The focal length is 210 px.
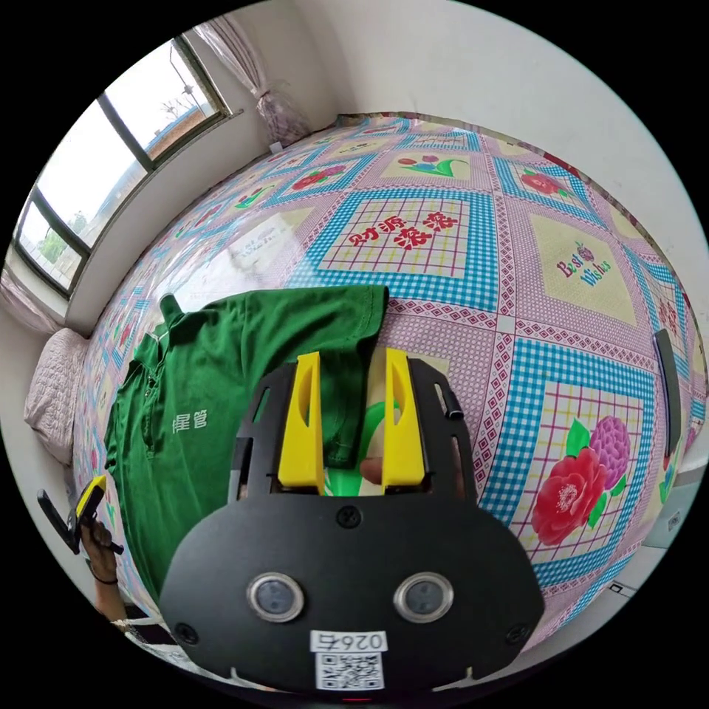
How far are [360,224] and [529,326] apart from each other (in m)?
0.29

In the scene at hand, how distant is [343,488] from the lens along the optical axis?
0.569ft

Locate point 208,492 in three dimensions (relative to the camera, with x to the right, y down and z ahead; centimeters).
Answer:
(-19.5, 17.5, 19.9)

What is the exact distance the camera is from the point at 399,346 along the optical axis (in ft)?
0.68

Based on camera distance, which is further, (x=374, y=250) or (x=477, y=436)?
(x=374, y=250)

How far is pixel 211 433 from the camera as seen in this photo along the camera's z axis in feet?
0.75

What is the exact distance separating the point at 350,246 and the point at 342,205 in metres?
0.14

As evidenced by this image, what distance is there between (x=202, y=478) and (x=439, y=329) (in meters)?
0.35

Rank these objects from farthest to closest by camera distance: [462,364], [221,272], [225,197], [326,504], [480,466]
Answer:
[225,197], [221,272], [462,364], [480,466], [326,504]

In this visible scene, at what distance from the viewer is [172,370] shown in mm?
293

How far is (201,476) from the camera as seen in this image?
20.8cm

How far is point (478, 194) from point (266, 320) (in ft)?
1.42

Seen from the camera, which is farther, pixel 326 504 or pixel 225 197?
pixel 225 197

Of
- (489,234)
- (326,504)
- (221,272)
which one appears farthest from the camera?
(221,272)

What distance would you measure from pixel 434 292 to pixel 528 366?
13.1cm

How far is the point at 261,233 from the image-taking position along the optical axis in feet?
1.29

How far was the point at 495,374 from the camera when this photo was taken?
176 millimetres

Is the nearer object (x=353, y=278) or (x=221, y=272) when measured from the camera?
(x=353, y=278)

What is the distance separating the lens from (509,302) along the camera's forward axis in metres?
0.19

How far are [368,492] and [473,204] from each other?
44.1cm

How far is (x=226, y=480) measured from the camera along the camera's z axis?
0.20 meters

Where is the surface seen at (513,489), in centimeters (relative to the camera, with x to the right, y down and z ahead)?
(14.5, 11.8, 13.4)

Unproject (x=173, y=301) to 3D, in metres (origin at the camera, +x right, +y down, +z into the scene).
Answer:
(-0.380, -0.121, 0.323)
